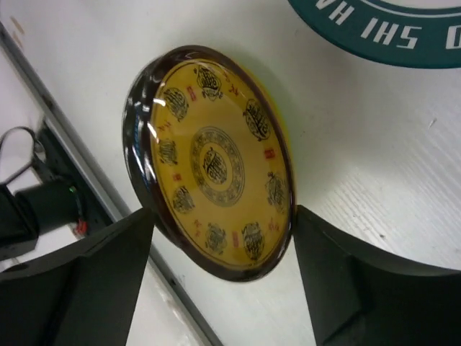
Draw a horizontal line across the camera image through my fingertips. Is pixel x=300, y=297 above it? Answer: No.
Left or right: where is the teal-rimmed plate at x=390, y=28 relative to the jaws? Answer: Right.
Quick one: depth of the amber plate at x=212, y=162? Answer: Around 14.1 cm.
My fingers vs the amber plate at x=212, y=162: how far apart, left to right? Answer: Left by 0.4 cm.
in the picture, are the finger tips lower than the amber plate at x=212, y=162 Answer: Yes.
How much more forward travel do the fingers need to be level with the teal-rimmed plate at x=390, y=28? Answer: Around 5.7 cm.
